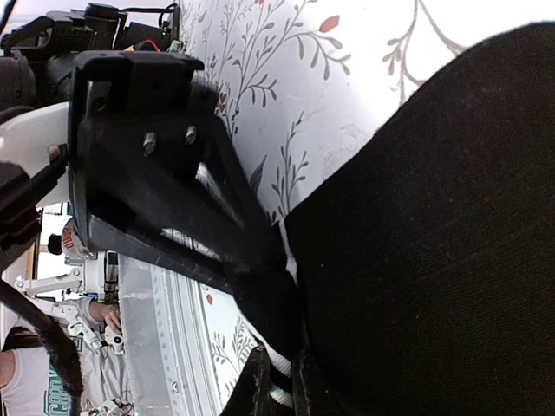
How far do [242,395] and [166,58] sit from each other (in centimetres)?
13.1

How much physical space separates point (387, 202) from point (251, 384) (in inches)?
2.35

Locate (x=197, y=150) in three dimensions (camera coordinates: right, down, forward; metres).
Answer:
(-0.036, -0.025, 0.126)

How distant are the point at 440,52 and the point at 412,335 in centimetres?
7.4

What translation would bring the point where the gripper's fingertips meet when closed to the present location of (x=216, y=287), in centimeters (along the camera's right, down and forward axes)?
(-2.5, -2.2, 1.2)

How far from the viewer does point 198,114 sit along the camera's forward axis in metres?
0.129

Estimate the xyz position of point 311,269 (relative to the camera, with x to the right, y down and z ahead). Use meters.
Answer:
(0.011, 0.021, 0.094)

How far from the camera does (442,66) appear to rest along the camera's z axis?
0.064 m

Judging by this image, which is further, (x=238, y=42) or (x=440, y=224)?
(x=238, y=42)

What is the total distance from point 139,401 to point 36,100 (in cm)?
50.9

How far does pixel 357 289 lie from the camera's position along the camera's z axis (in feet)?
0.254

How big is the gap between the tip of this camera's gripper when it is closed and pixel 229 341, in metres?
0.061

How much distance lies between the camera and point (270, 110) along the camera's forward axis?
130 mm

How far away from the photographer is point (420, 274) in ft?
0.205

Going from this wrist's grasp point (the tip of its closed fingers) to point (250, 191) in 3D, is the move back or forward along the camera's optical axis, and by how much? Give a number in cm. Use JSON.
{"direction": "forward", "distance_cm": 2.8}

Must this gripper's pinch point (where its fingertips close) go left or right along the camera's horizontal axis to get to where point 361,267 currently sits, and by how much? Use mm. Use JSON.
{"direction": "right", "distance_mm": 21}

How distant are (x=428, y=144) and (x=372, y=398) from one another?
0.227 ft

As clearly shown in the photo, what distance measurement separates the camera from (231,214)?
0.377ft

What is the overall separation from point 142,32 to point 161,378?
41.1 cm

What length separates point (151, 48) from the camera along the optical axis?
320 millimetres

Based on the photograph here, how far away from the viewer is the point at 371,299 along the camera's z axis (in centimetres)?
7.3

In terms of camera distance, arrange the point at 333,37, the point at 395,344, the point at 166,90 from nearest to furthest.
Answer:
the point at 395,344 → the point at 333,37 → the point at 166,90

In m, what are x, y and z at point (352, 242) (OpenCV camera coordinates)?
(0.021, 0.010, 0.081)

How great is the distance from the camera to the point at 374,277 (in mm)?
73

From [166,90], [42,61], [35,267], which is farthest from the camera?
[35,267]

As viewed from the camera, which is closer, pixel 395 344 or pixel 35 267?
pixel 395 344
